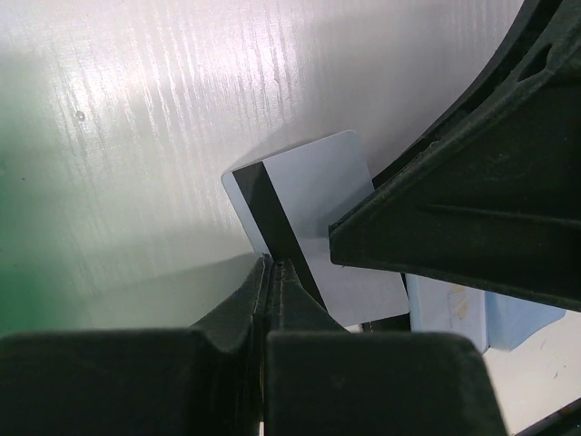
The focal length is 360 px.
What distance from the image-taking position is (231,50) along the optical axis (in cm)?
12.8

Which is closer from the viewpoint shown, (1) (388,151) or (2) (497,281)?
(2) (497,281)

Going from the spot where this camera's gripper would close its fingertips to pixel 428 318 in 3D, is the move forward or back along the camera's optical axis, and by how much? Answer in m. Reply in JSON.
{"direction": "forward", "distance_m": 0.024}

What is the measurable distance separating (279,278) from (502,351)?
0.186 meters

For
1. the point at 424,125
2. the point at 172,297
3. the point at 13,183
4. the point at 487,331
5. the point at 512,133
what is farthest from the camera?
the point at 487,331

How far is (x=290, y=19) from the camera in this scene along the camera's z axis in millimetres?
132

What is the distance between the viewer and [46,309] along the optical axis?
12.7 centimetres

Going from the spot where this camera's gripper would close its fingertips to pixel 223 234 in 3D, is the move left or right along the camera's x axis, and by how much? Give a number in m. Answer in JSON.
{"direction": "left", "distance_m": 0.021}

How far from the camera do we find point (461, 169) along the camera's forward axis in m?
0.098

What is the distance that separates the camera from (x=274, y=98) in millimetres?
137

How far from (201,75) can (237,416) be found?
0.362 feet

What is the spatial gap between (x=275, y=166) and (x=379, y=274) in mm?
68

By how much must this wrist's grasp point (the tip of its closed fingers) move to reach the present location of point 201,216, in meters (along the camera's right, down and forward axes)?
(-0.029, -0.021, -0.010)

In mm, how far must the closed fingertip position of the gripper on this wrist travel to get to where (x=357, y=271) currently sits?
36

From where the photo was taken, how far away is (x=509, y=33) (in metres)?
0.116

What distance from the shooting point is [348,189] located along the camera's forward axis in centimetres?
14.8

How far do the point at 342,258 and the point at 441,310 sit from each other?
8.1 centimetres

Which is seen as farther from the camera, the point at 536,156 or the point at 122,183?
the point at 122,183

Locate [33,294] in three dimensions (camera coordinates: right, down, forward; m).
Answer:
(-0.092, 0.026, 0.125)

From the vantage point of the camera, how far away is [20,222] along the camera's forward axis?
0.118 metres

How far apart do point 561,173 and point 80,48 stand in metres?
0.145

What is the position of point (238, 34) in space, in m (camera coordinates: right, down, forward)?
(-0.020, -0.068, 0.128)

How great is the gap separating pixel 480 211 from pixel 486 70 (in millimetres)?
54

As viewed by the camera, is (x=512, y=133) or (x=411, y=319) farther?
(x=411, y=319)

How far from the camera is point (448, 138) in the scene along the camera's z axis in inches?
3.81

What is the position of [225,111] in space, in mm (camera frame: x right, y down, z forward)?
(-25, -41, 132)

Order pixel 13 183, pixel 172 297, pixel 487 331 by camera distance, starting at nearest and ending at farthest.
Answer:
pixel 13 183, pixel 172 297, pixel 487 331
